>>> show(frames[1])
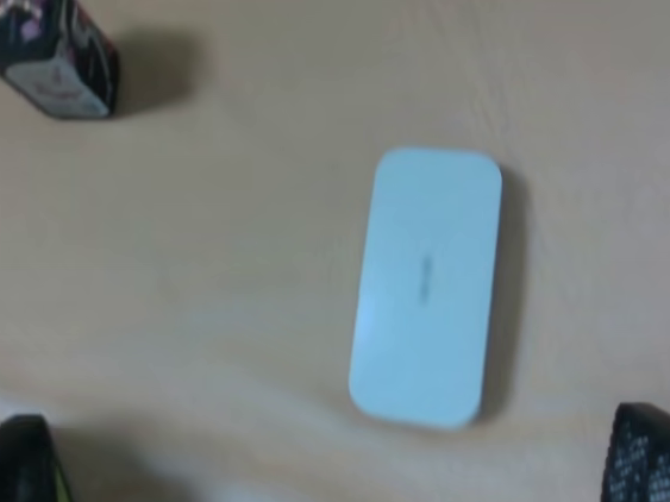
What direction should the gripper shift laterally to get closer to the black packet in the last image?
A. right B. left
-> B
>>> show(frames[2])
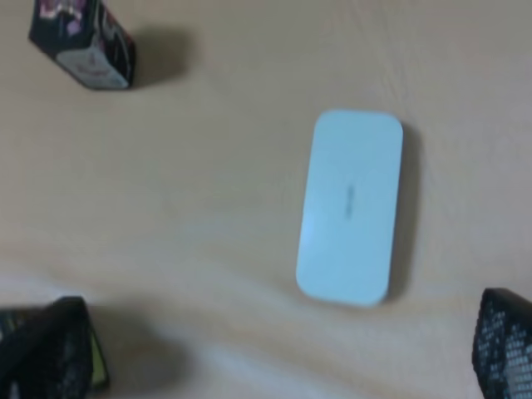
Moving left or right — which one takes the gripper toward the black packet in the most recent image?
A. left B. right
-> A
